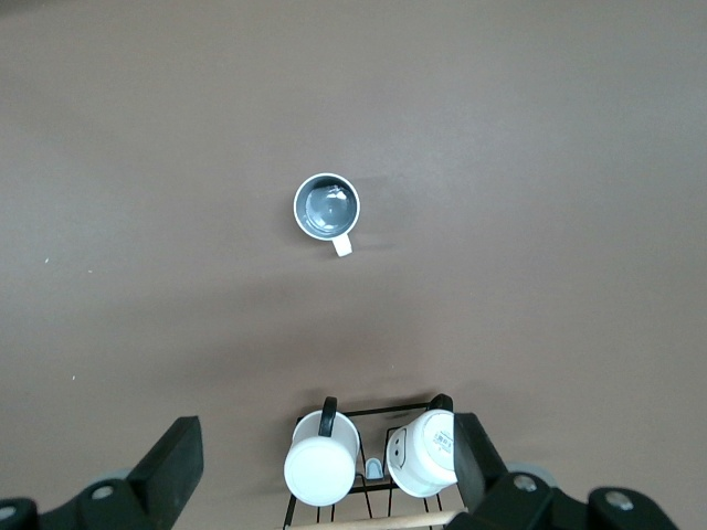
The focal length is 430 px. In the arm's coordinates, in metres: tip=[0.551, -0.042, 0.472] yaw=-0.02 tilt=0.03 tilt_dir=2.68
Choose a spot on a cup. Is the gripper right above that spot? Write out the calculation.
Cup: at (320, 463)
Spot straight below the gripper: (354, 273)
Gap right in the image: about -0.041 m
Gap up in the image: about -0.218 m
Image right, in the arm's axes = (cos(yaw), sin(yaw)) = (cos(-0.02), sin(-0.02)) = (1.000, -0.020)
Image up, in the arm's axes = (-sin(yaw), cos(yaw)) = (0.020, 1.000)
Move = gap right * image right + gap up * image up = -0.041 * (1.000, -0.020) + (-0.218) * (0.020, 1.000) = (-0.045, -0.217) m
New position = tip + move = (0.551, -0.042) + (-0.045, -0.217) = (0.506, -0.259) m
Distance to move = sqrt((-0.045)^2 + (-0.217)^2) = 0.222 m
Lined up (within 0.02 m)? 0.222 >= 0.02, so no
